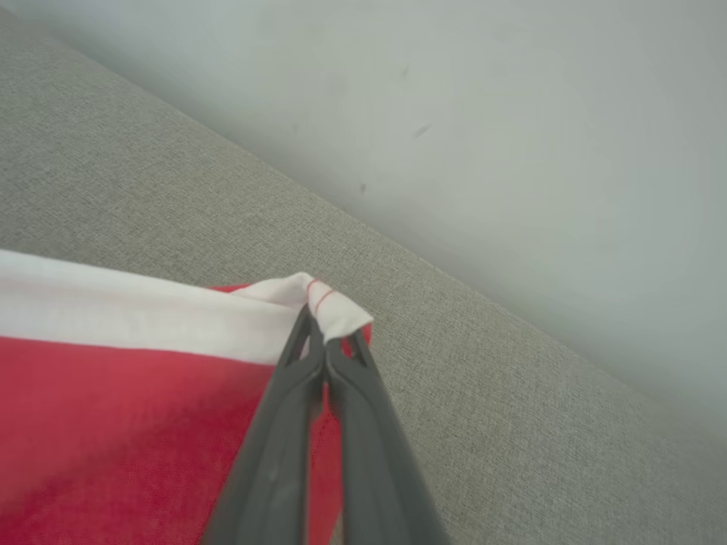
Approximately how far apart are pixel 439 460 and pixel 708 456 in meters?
0.19

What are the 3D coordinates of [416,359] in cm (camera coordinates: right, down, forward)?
(2.8, 4.6, 19.8)

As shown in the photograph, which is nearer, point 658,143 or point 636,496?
point 636,496

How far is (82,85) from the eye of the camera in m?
0.24

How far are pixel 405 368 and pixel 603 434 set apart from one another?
12.1cm

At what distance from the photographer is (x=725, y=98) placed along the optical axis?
0.747 ft

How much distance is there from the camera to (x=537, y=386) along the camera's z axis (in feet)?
0.70

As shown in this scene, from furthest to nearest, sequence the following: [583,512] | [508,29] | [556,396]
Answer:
1. [508,29]
2. [556,396]
3. [583,512]

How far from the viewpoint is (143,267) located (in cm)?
17.8

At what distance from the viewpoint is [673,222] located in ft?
0.92

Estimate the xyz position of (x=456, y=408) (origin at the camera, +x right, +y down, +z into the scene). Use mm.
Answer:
(47, 69, 187)

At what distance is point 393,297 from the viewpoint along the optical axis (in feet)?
0.72

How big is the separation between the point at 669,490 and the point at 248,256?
0.27m

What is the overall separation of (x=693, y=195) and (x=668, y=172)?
0.082 ft

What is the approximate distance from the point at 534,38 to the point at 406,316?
19.9cm

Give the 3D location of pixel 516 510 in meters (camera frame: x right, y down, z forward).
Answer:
(0.071, 0.110, 0.166)

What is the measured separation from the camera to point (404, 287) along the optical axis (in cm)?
22.8

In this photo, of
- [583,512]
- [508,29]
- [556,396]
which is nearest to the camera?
[583,512]

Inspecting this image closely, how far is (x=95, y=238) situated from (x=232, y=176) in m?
0.09

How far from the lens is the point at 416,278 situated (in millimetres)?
235

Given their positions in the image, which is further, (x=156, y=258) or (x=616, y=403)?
(x=616, y=403)

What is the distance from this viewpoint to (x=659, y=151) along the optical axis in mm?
259

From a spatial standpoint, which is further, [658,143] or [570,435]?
[658,143]
